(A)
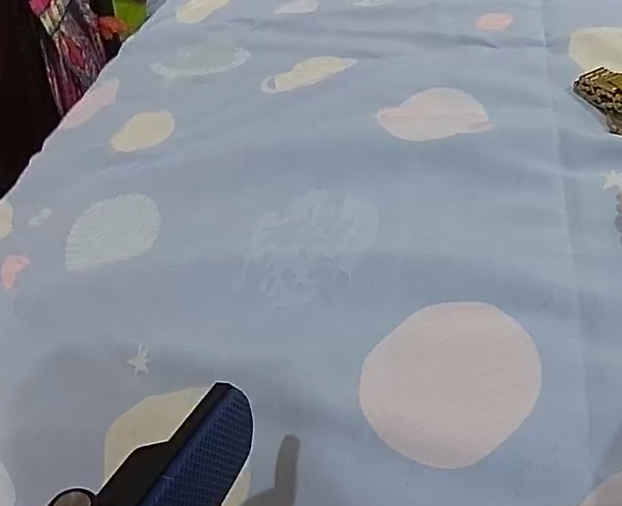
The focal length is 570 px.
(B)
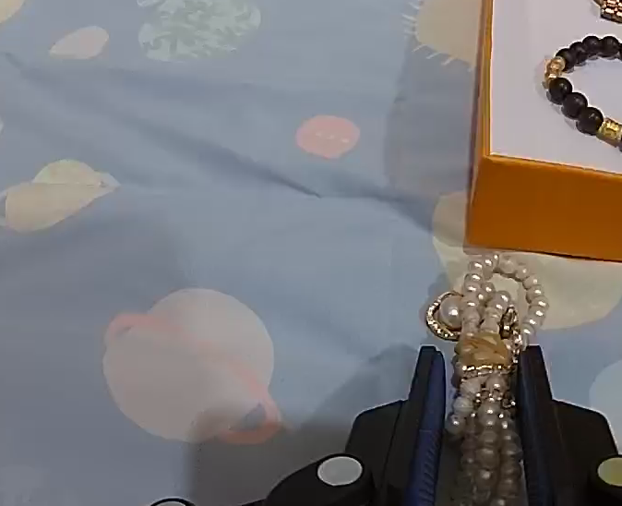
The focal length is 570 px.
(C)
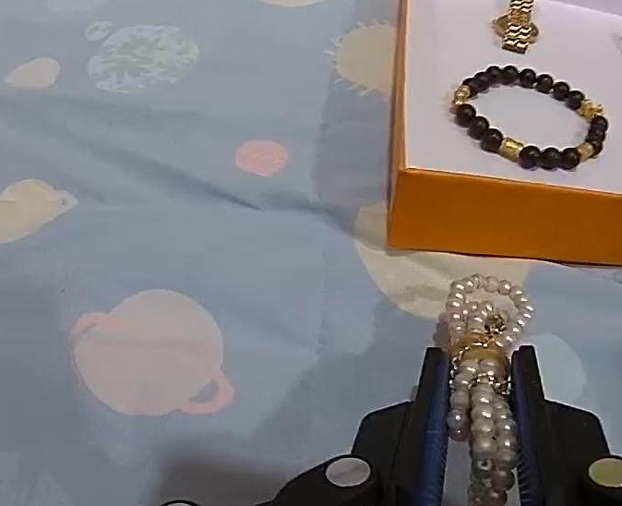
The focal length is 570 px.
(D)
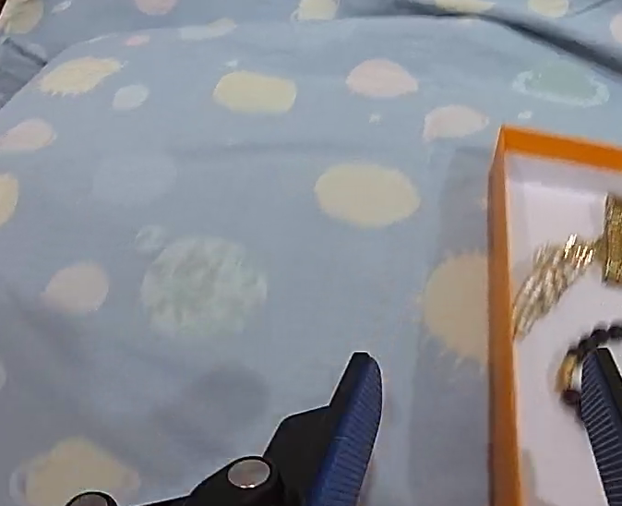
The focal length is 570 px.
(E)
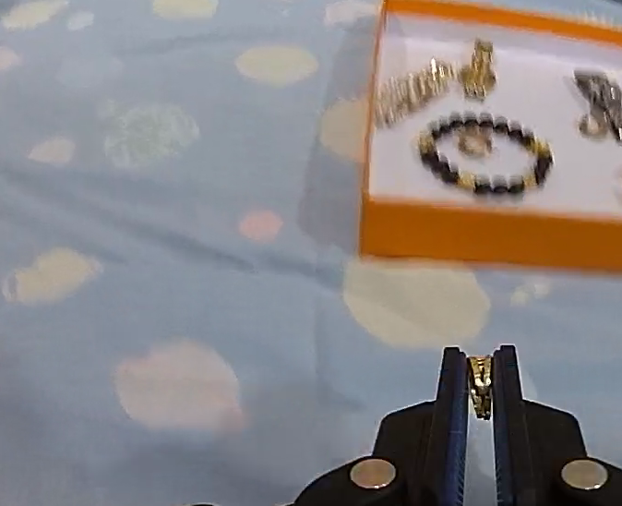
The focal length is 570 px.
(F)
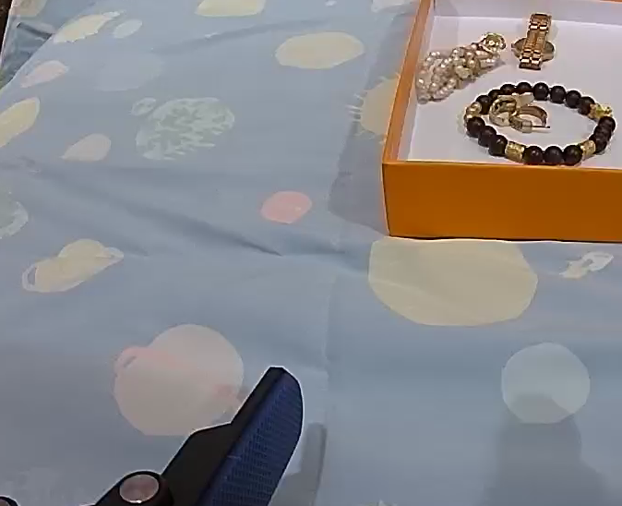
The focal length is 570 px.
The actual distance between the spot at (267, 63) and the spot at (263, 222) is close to 13 centimetres.
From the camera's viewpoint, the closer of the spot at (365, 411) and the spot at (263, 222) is the spot at (365, 411).
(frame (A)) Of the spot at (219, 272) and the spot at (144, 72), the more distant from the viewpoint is the spot at (144, 72).
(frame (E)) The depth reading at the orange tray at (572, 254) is 20 centimetres.
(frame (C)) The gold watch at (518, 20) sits 25 centimetres from the camera.
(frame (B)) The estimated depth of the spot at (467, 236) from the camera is 14 centimetres.
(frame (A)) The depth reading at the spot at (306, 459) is 14 centimetres.
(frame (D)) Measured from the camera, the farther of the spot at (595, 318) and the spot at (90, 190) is the spot at (90, 190).
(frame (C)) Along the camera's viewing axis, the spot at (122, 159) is 20 centimetres out.
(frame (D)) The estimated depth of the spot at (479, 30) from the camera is 37 centimetres.
